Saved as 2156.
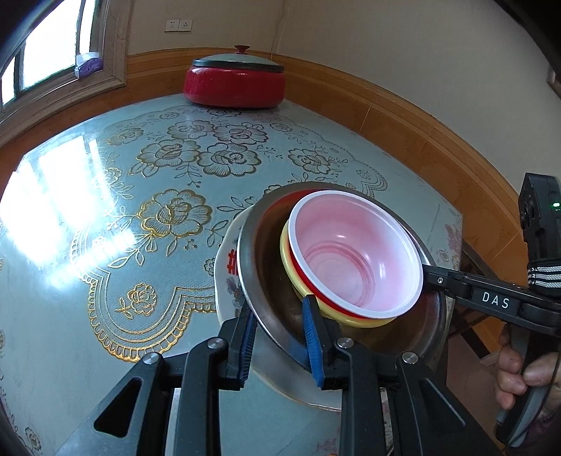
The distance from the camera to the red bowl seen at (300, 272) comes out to 12.9 cm.
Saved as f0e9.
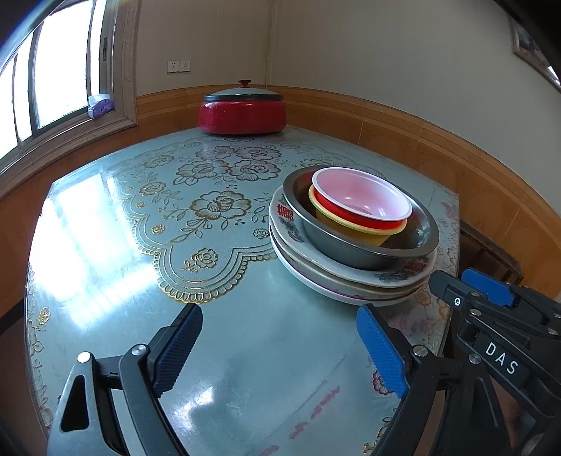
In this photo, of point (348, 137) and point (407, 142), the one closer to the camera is point (407, 142).
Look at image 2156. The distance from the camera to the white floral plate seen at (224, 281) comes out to 13.9 cm.
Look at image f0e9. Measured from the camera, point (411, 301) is 21.2 cm away.
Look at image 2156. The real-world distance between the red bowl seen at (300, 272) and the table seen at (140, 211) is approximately 21.9 cm.
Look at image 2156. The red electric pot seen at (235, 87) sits 45.8 cm from the camera.
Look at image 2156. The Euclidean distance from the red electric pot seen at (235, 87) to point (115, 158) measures 36.3 cm.
